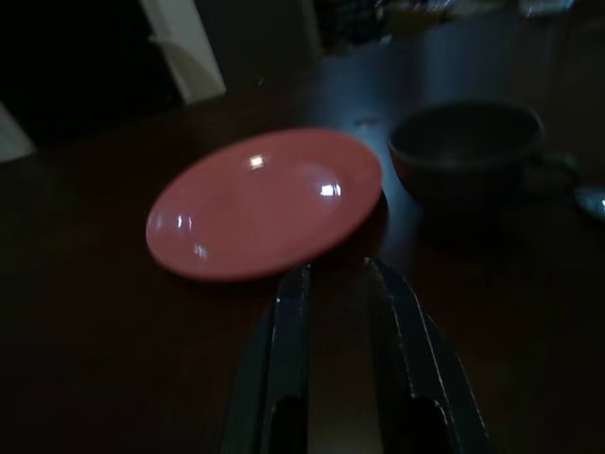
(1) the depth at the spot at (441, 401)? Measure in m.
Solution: Looks like 0.062 m.
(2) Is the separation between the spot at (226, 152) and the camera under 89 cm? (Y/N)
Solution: Y
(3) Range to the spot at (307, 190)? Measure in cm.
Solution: Estimated at 34.6 cm.
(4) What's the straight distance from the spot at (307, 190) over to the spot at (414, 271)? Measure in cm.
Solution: About 13.2 cm, straight-line.
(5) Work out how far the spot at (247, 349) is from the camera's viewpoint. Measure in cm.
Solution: Somewhere near 7.5 cm.
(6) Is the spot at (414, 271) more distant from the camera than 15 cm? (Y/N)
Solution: Y
